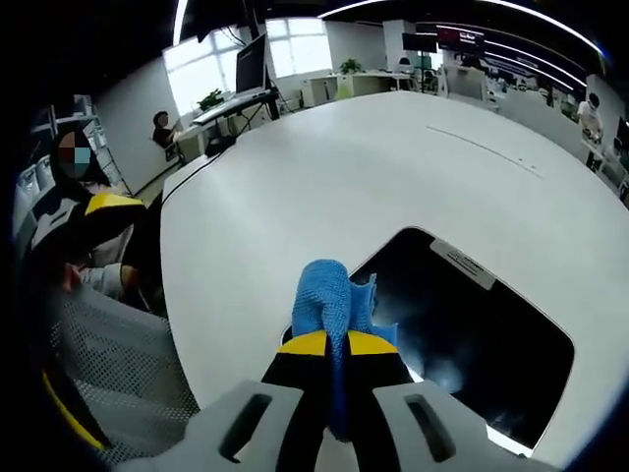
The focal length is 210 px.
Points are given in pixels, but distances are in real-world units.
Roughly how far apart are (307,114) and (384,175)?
482 mm

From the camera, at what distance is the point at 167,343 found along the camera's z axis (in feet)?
0.458

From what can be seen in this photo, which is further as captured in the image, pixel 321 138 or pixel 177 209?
pixel 321 138

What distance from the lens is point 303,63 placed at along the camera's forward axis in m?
3.630

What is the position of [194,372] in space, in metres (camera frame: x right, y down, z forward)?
(-0.107, 0.108, 0.118)

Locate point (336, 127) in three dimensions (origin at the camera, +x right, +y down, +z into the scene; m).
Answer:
(0.025, -0.259, 0.428)

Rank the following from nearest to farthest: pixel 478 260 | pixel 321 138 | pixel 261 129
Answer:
1. pixel 478 260
2. pixel 321 138
3. pixel 261 129

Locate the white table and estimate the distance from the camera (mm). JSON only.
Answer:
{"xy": [343, 167], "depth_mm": 283}

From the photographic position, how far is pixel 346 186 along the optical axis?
0.247 metres

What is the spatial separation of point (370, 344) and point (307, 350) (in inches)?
1.14

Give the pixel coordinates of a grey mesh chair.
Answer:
[108, 364]

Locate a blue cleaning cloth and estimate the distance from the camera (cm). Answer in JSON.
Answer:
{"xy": [328, 296], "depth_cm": 11.6}

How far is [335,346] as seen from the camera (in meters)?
0.094

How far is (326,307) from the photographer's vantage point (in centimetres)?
11.1

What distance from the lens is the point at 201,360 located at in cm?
12.6

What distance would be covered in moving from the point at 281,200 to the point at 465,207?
0.219 meters

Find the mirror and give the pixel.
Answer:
(472, 334)

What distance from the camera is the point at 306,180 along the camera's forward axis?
0.273m

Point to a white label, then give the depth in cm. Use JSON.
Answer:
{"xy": [462, 264], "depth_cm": 14.3}

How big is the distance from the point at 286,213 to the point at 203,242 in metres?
0.110

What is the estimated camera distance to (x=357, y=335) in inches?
3.77

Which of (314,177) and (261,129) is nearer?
(314,177)
